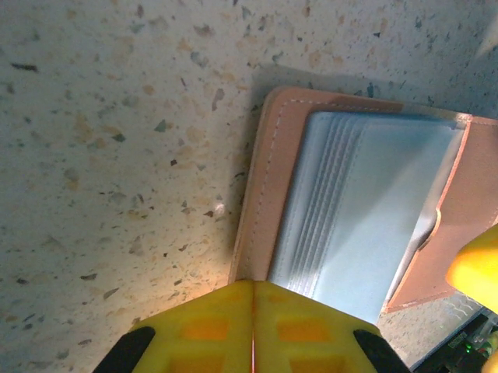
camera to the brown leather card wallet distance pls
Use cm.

Depth: 14.5cm.

